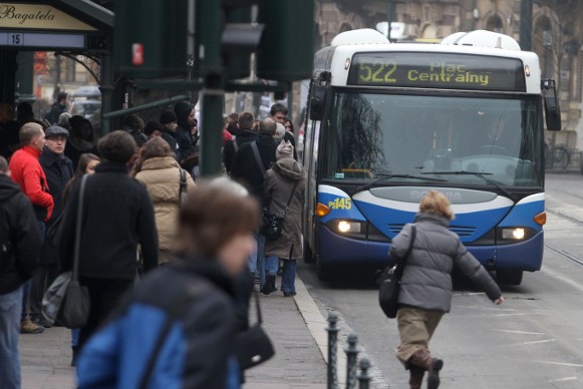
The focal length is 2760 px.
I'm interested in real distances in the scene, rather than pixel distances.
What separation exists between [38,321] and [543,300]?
8760 mm

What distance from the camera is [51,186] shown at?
21.3 meters

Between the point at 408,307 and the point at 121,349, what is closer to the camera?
the point at 121,349

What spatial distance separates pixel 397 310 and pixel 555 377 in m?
2.29

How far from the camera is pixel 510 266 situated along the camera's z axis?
98.8 ft

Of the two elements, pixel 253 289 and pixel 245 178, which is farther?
pixel 245 178

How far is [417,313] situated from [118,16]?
26.0 feet

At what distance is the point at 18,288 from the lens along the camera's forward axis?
15.0 metres

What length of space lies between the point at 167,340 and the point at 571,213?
4683 cm

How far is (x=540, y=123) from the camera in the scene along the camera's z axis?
3066cm

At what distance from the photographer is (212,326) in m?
6.80

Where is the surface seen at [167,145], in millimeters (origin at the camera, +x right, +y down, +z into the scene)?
(-867, -339, 19266)

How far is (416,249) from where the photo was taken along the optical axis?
59.3 ft

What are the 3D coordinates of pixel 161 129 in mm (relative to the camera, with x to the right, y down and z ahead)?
(-1342, -666, 28422)

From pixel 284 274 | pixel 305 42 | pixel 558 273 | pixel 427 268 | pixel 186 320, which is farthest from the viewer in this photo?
pixel 558 273

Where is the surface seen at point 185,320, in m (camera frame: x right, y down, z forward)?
(-0.26, 0.31, 6.76)

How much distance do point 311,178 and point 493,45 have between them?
2859 millimetres

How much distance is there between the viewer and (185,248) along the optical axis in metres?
7.12

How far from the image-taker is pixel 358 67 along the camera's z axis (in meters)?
30.6

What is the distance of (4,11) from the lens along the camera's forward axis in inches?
891

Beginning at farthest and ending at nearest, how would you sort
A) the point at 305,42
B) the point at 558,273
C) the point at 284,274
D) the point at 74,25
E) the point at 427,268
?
the point at 558,273 → the point at 284,274 → the point at 74,25 → the point at 427,268 → the point at 305,42

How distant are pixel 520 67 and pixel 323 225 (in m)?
2.82

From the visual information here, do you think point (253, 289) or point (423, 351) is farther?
point (423, 351)
